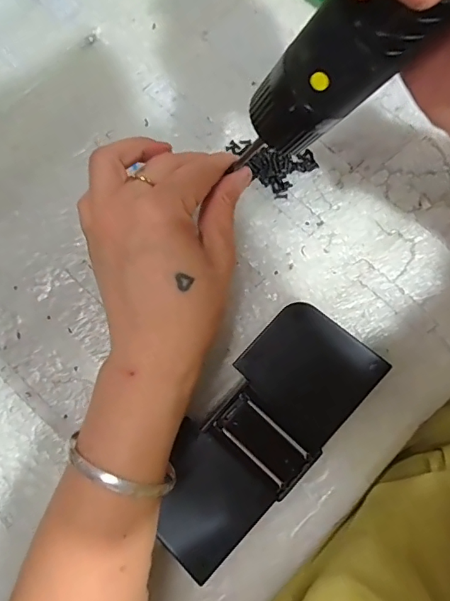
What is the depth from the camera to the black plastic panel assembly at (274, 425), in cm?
28.0
